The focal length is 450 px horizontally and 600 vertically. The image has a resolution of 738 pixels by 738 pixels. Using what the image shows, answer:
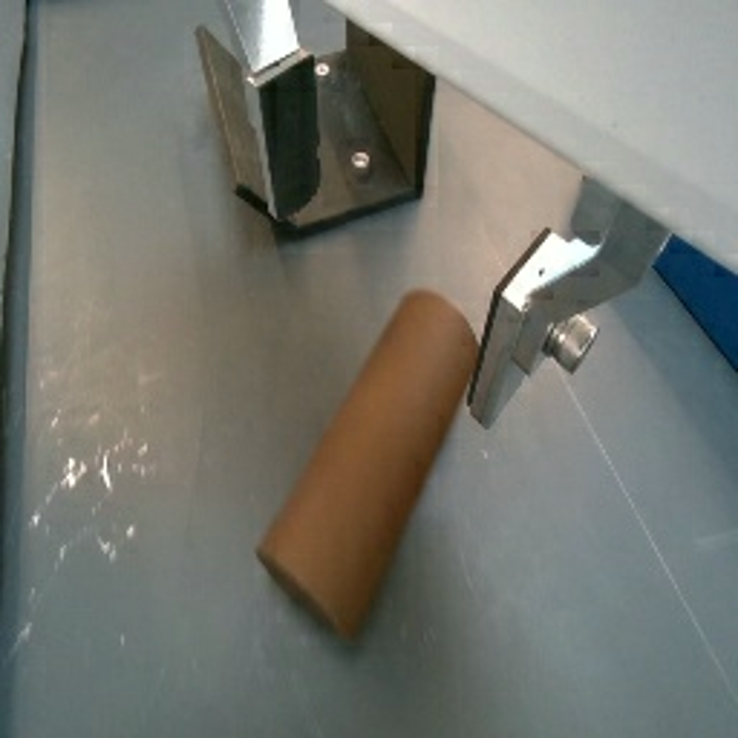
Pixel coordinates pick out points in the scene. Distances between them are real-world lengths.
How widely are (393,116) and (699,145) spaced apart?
228 millimetres

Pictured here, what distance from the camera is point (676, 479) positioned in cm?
19.4

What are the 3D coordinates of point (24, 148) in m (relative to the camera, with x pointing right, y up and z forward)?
(-0.214, 0.105, 0.284)

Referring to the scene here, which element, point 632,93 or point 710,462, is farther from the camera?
point 710,462

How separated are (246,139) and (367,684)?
0.21 meters

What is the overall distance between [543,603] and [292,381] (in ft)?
0.42

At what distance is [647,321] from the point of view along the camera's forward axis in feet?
0.75

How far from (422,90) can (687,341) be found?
164mm

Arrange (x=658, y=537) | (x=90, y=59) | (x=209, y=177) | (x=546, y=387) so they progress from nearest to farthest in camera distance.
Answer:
(x=658, y=537) → (x=546, y=387) → (x=209, y=177) → (x=90, y=59)

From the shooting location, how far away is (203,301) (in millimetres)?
233

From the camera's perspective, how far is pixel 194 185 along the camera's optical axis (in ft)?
0.88

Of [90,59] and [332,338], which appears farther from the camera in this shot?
[90,59]

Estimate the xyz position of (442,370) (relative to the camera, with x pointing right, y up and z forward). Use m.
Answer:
(0.031, 0.000, 0.173)

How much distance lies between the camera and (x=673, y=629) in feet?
0.55

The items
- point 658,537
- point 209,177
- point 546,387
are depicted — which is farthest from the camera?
point 209,177

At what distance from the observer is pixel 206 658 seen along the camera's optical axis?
16.4 centimetres

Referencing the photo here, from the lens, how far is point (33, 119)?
0.30 meters

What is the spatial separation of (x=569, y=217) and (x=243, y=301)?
0.19m

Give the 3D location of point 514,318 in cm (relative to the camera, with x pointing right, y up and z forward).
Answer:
(3.9, 1.0, 11.4)

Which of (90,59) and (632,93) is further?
(90,59)

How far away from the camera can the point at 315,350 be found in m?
0.22

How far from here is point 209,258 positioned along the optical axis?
245 millimetres

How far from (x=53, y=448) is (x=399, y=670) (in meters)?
0.16
